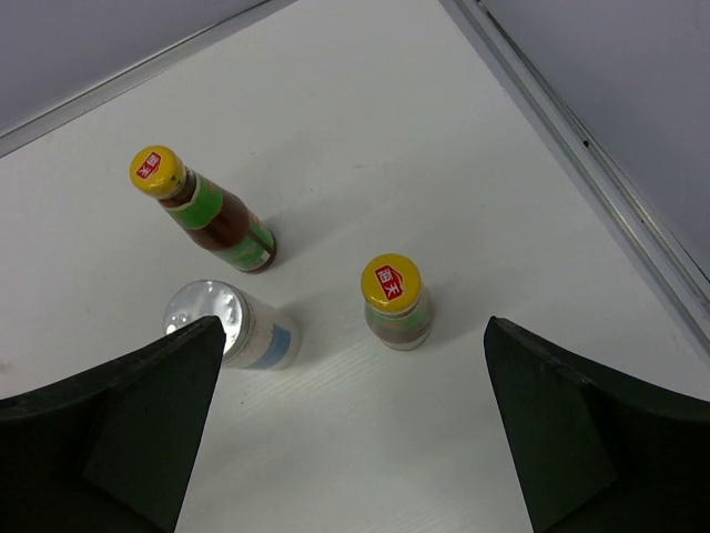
How far does the camera sit from the spot at pixel 200,29? Tell me briefly.
551 mm or so.
From where this photo was taken, how far away is the spot at pixel 51,297? Tell me briefly.
478 mm, roughly.
Which one is closer to the lens, the spot at pixel 586,124 or the spot at pixel 133,80, in this image? Answer in a sentence.
Pretty sure it's the spot at pixel 586,124.
How far does the spot at pixel 586,124 sit from the spot at pixel 51,297? Tell me briefly.
About 616 mm apart.
200 mm — is the spot at pixel 146,503 closer than that to the camera? Return a boolean.
true
I'm checking: the spot at pixel 487,41 further than 740 mm from the camera? Return a boolean.
false
I'd like to know the distance between the spot at pixel 487,41 and the spot at pixel 133,80. Answer in a sentence.
I get 435 mm.
